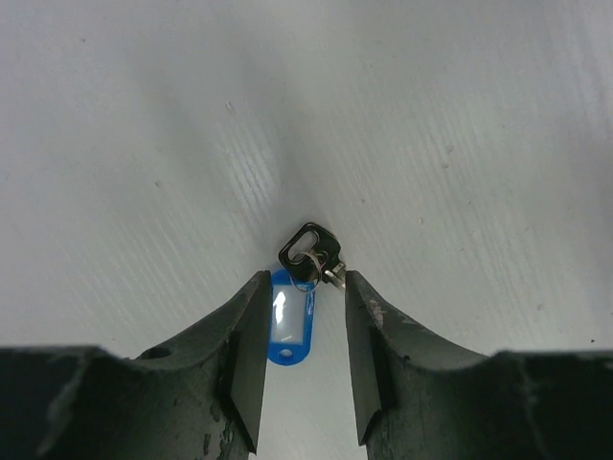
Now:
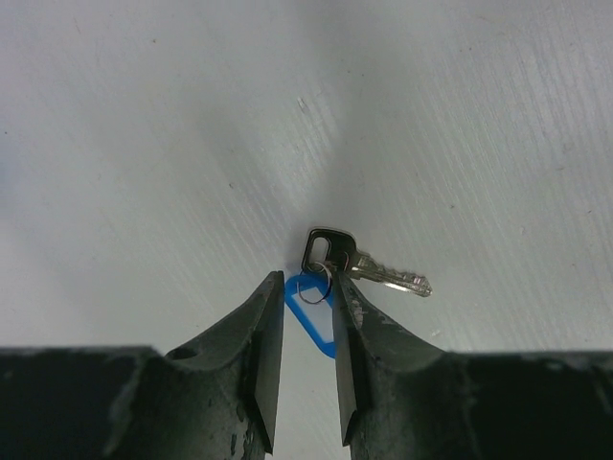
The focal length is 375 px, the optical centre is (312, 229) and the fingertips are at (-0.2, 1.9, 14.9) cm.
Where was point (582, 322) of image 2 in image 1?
[473, 301]
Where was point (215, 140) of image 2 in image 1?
[144, 139]
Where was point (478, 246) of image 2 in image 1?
[386, 237]
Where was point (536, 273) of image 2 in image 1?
[434, 259]
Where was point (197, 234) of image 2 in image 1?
[119, 236]
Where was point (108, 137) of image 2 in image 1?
[23, 133]
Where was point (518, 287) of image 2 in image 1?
[421, 272]
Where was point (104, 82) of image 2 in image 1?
[23, 76]
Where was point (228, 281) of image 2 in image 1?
[151, 286]
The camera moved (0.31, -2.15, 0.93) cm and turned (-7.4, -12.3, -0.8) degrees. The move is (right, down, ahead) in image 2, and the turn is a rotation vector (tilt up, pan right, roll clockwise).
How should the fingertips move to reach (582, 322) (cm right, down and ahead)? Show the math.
Same point in image 1: (473, 301)
Lens distortion: small
Without the rotation = (473, 301) rotated by (7.4, 12.3, 0.8) degrees = (575, 261)
Parallax in y = 261 - 322 = -61 px
Pixels from centre = 261 - 229 = 32 px
Depth = (focal length · move down - pixels from centre · move ahead) / parallax = (375 · (-2.15) - 32 · 0.93) / (-61) = (-806.25 - 29.76) / (-61) = -836.01 / (-61) = 13.7 cm
Right of the camera ≈ 10.0 cm
Down from the camera ≈ 3.5 cm
Offset = (right, down, depth) - fingertips = (10.0, 3.5, 13.7) - (-0.2, 1.9, 14.9) = (10.2, 1.6, -1.2) cm
Between the fingers? no
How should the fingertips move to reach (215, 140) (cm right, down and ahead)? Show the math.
Same point in image 1: (144, 139)
Lens distortion: small
Without the rotation = (144, 139) rotated by (7.4, 12.3, 0.8) degrees = (231, 92)
Parallax in y = 92 - 140 = -48 px
Pixels from centre = 92 - 229 = -137 px
Depth = (focal length · move down - pixels from centre · move ahead) / parallax = (375 · (-2.15) - (-137) · 0.93) / (-48) = (-806.25 - (-127.41)) / (-48) = -678.84 / (-48) = 14.1 cm
Right of the camera = (x - centre x) · depth / focal length = (215 - 312) · 14.1 / 375 = -3.6 cm
Down from the camera = (y - centre y) · depth / focal length = (140 - 229) · 14.1 / 375 = -3.3 cm
Offset = (right, down, depth) - fingertips = (-3.6, -3.3, 14.1) - (-0.2, 1.9, 14.9) = (-3.4, -5.2, -0.8) cm
Between the fingers? no
